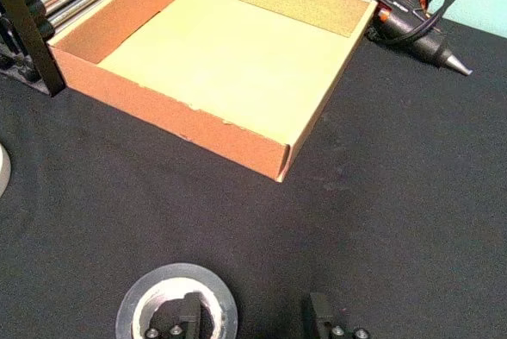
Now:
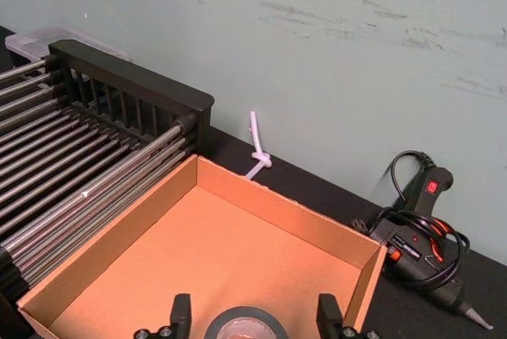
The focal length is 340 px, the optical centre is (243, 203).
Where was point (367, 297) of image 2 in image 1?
[355, 33]
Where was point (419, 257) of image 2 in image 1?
[407, 11]
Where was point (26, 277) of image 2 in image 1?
[52, 22]
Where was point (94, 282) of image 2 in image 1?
[111, 55]
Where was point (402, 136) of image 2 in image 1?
out of view
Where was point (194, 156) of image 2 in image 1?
out of view
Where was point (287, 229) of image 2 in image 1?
[283, 11]
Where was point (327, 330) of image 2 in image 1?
on the gripper
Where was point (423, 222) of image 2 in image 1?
out of view
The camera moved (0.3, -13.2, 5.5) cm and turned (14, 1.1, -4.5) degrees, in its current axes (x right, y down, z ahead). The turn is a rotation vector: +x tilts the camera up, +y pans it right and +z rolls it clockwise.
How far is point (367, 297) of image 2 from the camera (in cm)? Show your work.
In image 1: (355, 33)
Lens distortion: small
With the camera's turn undone = (355, 33) rotated by (-14, -1.1, 4.5) degrees = (348, 136)
Disparity in y = 136 - 297 = -161 px
Pixels from centre = 136 - 203 = -67 px
Depth = (focal length * move down - pixels from centre * move ahead) / disparity = (340 * (-13.2) - (-67) * 5.5) / (-161) = (-4488 - (-368.5)) / (-161) = -4119.5 / (-161) = 25.6 cm
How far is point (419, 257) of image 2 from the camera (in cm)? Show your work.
In image 1: (407, 11)
Lens distortion: small
With the camera's turn undone = (407, 11) rotated by (-14, -1.1, 4.5) degrees = (394, 121)
Disparity in y = 121 - 257 = -136 px
Pixels from centre = 121 - 203 = -82 px
Depth = (focal length * move down - pixels from centre * move ahead) / disparity = (340 * (-13.2) - (-82) * 5.5) / (-136) = (-4488 - (-451)) / (-136) = -4037 / (-136) = 29.7 cm
